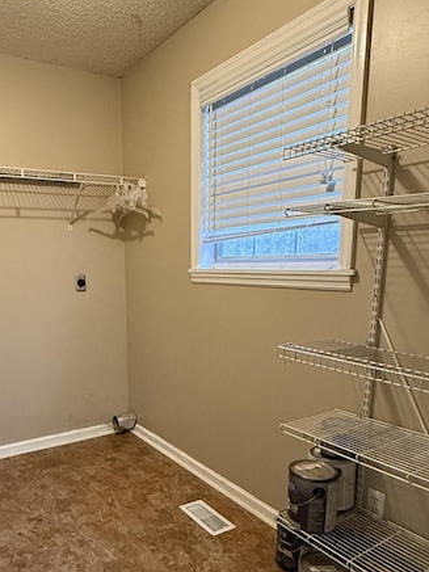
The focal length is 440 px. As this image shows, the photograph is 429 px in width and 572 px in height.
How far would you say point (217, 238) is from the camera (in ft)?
8.26

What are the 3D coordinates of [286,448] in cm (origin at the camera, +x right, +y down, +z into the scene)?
(34, 79, 207)

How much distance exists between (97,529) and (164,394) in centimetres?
108

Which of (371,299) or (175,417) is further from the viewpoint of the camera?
(175,417)

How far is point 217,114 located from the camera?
2.53 metres

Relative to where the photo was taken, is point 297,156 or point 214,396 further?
point 214,396

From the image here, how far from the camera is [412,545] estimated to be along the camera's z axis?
5.01 ft

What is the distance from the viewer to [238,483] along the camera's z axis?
2.32m

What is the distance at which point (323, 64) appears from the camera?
6.60 feet

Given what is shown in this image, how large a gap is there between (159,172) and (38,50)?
1015 mm

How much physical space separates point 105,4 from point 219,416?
2.22m

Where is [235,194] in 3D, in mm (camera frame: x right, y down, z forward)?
(83, -439, 2411)

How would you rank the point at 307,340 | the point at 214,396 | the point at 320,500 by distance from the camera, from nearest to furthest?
the point at 320,500 < the point at 307,340 < the point at 214,396

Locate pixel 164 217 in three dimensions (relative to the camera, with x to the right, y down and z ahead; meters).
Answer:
(-0.34, -0.41, 2.87)

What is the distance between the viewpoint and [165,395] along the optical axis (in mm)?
2906

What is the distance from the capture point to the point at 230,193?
244 centimetres

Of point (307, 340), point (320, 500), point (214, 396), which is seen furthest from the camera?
point (214, 396)

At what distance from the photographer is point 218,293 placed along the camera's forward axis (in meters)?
2.46

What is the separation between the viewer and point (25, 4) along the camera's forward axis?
2304 mm

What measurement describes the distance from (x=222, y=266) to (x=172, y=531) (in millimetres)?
1415

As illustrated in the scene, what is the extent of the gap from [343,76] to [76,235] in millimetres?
1898

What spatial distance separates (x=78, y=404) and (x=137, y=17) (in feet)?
7.98

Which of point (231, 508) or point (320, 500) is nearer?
point (320, 500)
